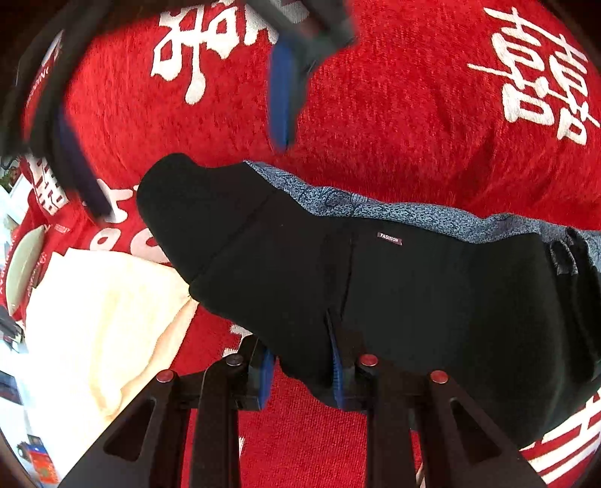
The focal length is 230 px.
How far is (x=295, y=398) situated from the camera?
12.7 centimetres

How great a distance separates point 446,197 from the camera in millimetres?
202

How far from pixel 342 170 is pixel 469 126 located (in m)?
0.134

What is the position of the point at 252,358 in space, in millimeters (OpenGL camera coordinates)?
(-19, -39, -80)

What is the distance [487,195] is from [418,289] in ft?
0.444

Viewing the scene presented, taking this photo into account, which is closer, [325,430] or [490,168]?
[325,430]

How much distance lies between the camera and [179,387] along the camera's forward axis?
67mm

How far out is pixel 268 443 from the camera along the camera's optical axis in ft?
0.355

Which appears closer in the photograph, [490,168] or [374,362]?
[374,362]

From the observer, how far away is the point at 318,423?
0.381ft

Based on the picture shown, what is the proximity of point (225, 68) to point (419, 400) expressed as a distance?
0.270m

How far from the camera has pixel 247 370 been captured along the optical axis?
0.248 feet

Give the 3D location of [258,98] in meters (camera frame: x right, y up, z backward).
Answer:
(-0.040, 0.144, -0.177)

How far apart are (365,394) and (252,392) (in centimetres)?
3.9

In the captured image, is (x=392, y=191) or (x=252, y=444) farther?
(x=392, y=191)

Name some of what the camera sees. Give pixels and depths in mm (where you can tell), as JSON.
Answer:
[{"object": "red blanket", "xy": [394, 113], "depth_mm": 160}, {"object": "folded black pants", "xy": [394, 293]}, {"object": "folded cream garment", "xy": [98, 323]}, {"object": "blue patterned waistband", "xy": [376, 210]}]

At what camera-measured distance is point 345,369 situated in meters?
0.074

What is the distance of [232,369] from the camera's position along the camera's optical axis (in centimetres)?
7.3
